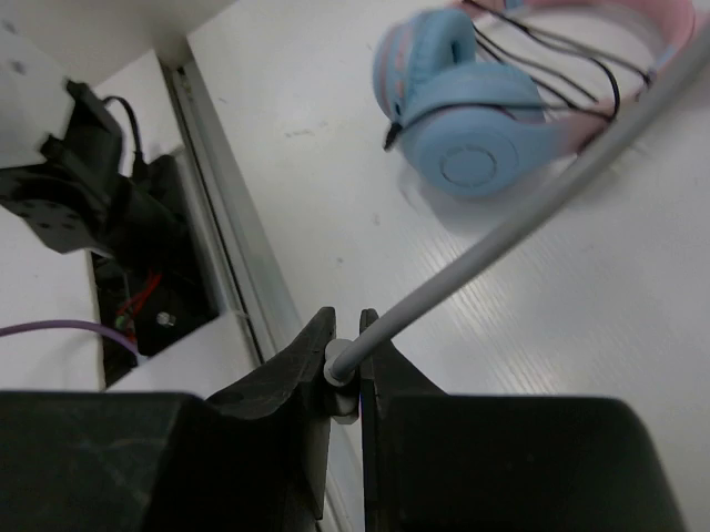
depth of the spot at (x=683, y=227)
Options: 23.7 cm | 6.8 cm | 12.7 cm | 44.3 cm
23.7 cm

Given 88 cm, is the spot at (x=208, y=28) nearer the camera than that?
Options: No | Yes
Yes

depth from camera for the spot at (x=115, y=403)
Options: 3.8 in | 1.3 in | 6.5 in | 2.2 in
1.3 in

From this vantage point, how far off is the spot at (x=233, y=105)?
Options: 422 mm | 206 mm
422 mm

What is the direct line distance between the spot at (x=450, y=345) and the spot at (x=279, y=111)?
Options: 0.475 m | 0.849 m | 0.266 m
0.266 m

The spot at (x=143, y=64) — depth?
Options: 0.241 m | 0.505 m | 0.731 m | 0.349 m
0.505 m

